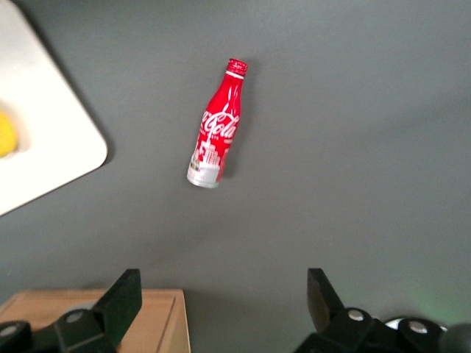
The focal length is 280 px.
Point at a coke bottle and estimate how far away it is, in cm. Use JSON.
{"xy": [215, 136], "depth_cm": 39.5}
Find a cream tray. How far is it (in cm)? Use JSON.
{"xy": [43, 146], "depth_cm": 43.1}
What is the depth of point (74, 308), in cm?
49.8
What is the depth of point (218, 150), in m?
0.41
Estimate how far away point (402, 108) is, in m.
0.43
